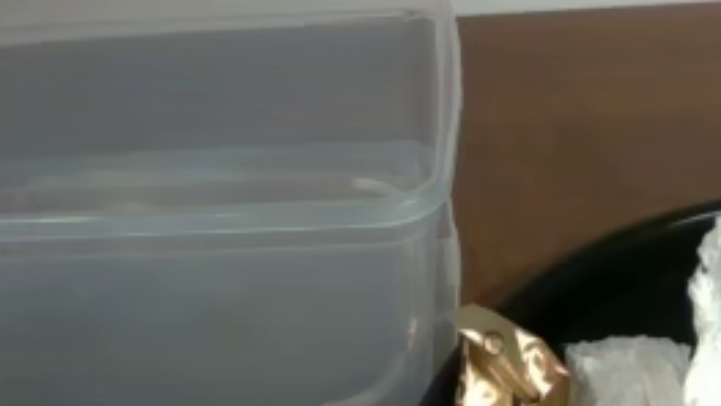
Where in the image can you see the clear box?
(64, 223)

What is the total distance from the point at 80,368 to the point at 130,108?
188 mm

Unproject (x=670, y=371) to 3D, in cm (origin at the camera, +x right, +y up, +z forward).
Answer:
(9.5, -5.1, 27.1)

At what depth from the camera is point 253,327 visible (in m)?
0.284

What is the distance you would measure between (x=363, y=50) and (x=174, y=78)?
3.77 inches

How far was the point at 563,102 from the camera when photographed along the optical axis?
0.503m

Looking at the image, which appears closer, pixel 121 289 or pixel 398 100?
pixel 121 289

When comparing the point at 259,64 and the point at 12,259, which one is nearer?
the point at 12,259

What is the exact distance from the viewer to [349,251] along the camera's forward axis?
0.847 ft

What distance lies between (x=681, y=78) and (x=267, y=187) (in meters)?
0.253

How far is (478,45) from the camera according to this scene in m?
0.572

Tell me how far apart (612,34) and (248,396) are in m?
0.376

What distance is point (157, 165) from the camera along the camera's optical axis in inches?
18.47

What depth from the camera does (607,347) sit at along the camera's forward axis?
301mm

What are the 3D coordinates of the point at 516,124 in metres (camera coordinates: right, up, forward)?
(0.086, 0.043, 0.488)

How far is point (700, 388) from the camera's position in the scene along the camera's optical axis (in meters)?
0.251

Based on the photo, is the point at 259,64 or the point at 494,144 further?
the point at 494,144

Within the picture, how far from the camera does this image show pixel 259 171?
0.460 meters
